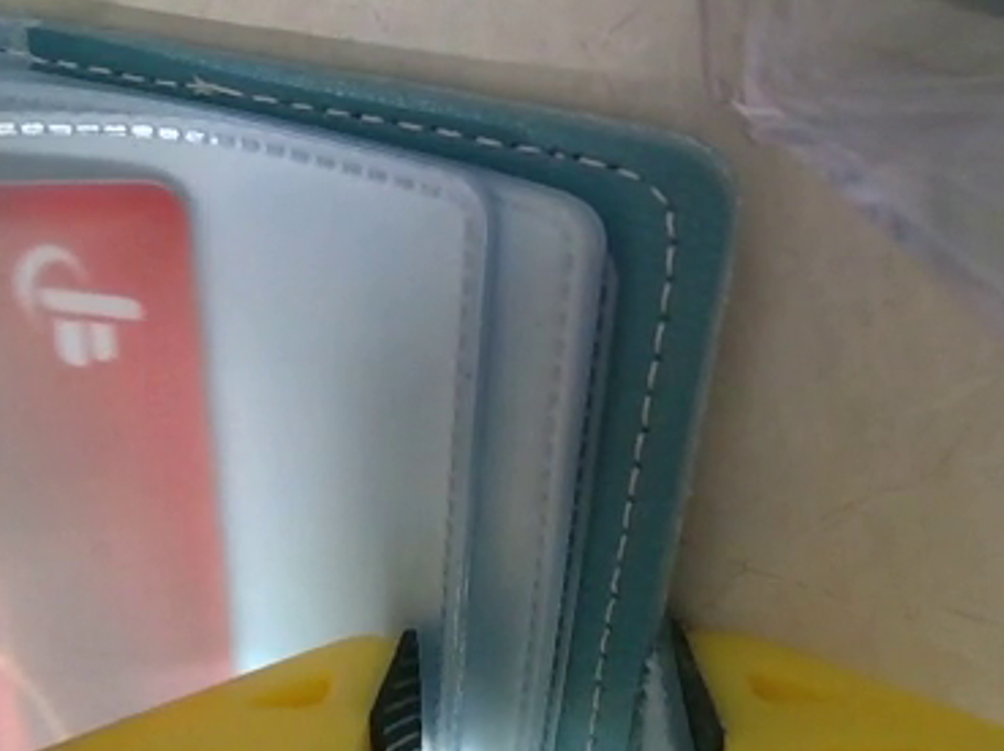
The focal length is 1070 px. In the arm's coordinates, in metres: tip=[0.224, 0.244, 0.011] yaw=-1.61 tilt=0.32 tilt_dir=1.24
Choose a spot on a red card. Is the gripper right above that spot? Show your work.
Red card: pixel (31, 442)
Going straight down, the gripper lands at: (537, 684)
Gap right in the image ≈ -0.043 m
Gap up in the image ≈ 0.020 m
Image right, in the arm's axes = (cos(yaw), sin(yaw)) = (cos(-1.61), sin(-1.61)) = (-0.039, -0.999)
Image up, in the arm's axes = (-sin(yaw), cos(yaw)) = (0.999, -0.039)
Move = gap right · image right + gap up · image up = -0.043 · (-0.039, -0.999) + 0.020 · (0.999, -0.039) = (0.022, 0.042) m
Target = tip + move = (0.224, 0.244) + (0.022, 0.042) = (0.246, 0.286) m
Distance to move = √(0.022² + 0.042²) = 0.047 m
Lined up (within 0.02 m)? 0.047 ≥ 0.02, so no
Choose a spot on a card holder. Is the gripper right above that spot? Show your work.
Card holder: pixel (629, 442)
Going straight down, the gripper lands at: (537, 684)
Gap right in the image ≈ 0.008 m
Gap up in the image ≈ 0.026 m
Image right, in the arm's axes = (cos(yaw), sin(yaw)) = (cos(-1.61), sin(-1.61)) = (-0.039, -0.999)
Image up, in the arm's axes = (-sin(yaw), cos(yaw)) = (0.999, -0.039)
Move = gap right · image right + gap up · image up = 0.008 · (-0.039, -0.999) + 0.026 · (0.999, -0.039) = (0.026, -0.009) m
Target = tip + move = (0.224, 0.244) + (0.026, -0.009) = (0.250, 0.235) m
Distance to move = √(0.026² + (-0.009)²) = 0.028 m
Lined up (within 0.02 m)? 0.028 ≥ 0.02, so no
